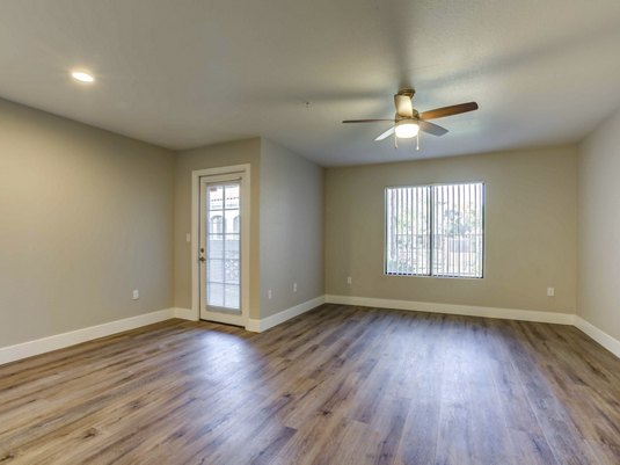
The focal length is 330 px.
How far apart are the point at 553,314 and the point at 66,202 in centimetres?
658

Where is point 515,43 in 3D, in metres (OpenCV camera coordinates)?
(1.39, -1.28, 2.29)

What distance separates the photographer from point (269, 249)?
14.9ft

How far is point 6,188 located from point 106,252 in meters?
1.22

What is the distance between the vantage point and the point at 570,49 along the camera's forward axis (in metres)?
2.37

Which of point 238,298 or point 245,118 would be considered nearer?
point 245,118

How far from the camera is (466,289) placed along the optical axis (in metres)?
5.39

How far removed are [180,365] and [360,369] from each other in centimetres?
174

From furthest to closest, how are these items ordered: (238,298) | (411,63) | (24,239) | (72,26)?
(238,298)
(24,239)
(411,63)
(72,26)

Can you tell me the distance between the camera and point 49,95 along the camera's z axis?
10.0 ft

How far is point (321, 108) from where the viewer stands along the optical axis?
3.39 m

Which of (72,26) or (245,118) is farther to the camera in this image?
(245,118)

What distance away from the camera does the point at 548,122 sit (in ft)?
12.7

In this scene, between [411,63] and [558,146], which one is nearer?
[411,63]

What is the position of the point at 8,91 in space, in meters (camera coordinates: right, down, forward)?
(-2.75, -1.29, 2.95)

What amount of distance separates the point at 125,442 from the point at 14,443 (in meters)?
0.67

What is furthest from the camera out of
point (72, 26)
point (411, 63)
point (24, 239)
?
point (24, 239)

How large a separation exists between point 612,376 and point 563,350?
689 mm

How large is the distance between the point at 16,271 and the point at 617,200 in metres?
6.24

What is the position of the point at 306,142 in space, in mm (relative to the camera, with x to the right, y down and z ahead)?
(-53, -1252, 4590)

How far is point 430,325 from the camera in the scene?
15.6 feet

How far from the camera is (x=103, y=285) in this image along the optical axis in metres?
4.04

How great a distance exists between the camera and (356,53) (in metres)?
2.41
